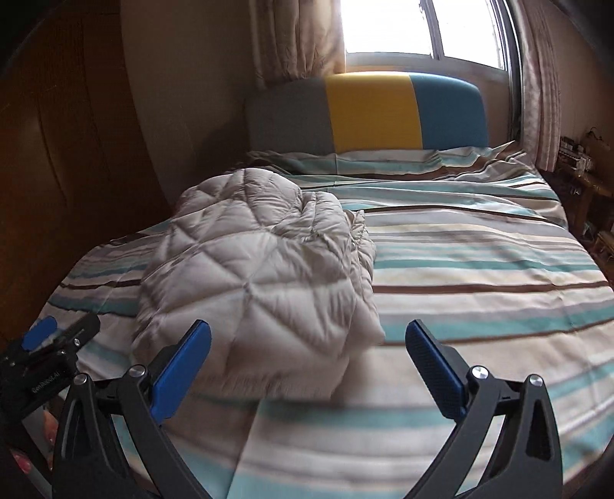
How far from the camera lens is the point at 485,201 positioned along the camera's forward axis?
414mm

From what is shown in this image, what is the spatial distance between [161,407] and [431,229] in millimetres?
444

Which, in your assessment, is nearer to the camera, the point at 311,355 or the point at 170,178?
the point at 311,355

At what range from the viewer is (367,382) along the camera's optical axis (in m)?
0.23

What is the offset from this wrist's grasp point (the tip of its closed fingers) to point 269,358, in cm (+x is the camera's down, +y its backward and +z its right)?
(5.6, -7.0, -3.6)

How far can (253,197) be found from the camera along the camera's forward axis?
1.164ft

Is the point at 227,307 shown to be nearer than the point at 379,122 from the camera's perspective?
Yes

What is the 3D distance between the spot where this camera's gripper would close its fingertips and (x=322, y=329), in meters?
0.08

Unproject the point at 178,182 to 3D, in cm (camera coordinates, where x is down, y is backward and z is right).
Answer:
(-52.6, -144.3, -91.8)

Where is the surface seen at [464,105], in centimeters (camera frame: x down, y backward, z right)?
(-71.6, -76.1, 73.9)

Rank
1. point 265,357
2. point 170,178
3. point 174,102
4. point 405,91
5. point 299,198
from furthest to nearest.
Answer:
point 170,178 → point 174,102 → point 405,91 → point 299,198 → point 265,357

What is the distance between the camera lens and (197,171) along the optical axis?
4.662 ft

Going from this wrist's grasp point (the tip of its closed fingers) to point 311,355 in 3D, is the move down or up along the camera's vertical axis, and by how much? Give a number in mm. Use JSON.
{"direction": "down", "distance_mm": 53}

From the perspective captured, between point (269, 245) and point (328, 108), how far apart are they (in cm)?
88.8

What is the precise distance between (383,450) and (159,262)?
0.39 metres

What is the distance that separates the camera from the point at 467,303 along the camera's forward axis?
0.27 metres

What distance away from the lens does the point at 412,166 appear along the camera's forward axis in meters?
0.84

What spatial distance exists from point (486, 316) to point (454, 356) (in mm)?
245

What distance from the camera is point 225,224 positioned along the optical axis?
0.32m

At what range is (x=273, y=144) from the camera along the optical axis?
1.00m

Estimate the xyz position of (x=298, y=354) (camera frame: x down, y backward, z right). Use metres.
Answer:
(0.087, -0.200, -0.008)

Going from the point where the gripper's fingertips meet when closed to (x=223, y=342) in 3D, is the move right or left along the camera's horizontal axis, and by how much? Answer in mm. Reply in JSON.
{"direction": "left", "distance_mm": 79}

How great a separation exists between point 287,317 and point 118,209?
59.75 inches

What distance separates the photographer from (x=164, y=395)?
0.06 meters

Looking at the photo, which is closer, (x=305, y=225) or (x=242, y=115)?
(x=305, y=225)

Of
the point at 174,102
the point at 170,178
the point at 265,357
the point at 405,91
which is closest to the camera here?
the point at 265,357

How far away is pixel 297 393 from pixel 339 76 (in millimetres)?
1136
